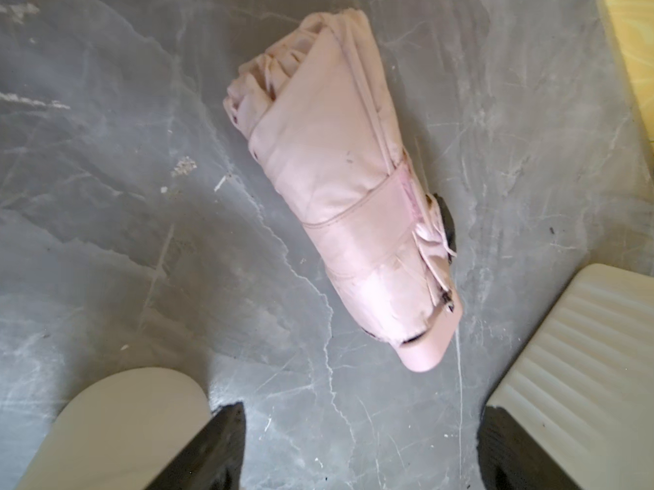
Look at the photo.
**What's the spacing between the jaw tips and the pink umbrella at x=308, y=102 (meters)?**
0.099

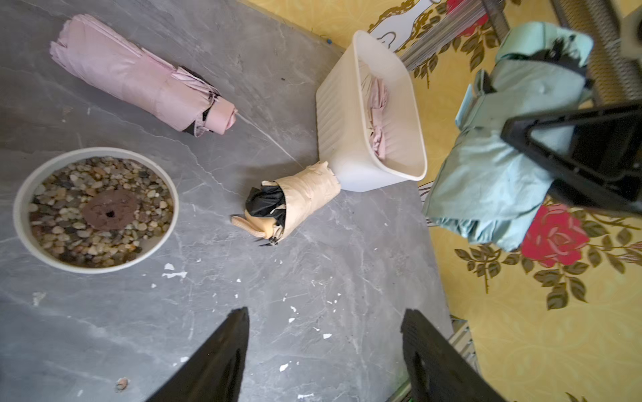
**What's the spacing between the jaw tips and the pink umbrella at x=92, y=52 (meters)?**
0.320

